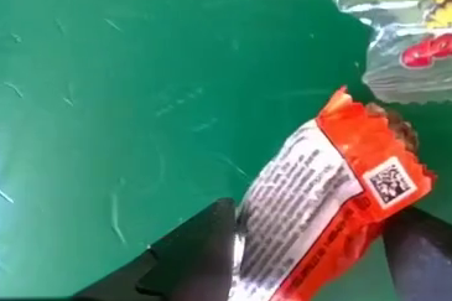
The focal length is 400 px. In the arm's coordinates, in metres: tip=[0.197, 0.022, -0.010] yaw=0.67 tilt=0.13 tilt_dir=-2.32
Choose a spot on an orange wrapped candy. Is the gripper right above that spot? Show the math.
Orange wrapped candy: at (316, 211)
Going straight down, the gripper lands at: (311, 216)
Gap right in the picture ~ 0.001 m
Gap up in the picture ~ 0.011 m
Picture right, in the arm's axes = (cos(yaw), sin(yaw)) = (cos(0.67), sin(0.67)) = (0.784, 0.621)
Picture up, in the arm's axes = (-sin(yaw), cos(yaw)) = (-0.621, 0.784)
Move = gap right * picture right + gap up * picture up = 0.001 * (0.784, 0.621) + 0.011 * (-0.621, 0.784) = (-0.006, 0.009) m
Goal = tip + move = (0.197, 0.022) + (-0.006, 0.009) = (0.191, 0.031) m
Length of the move = sqrt((-0.006)**2 + 0.009**2) = 0.011 m
Lined up (within 0.02 m)? 0.011 < 0.02, so yes
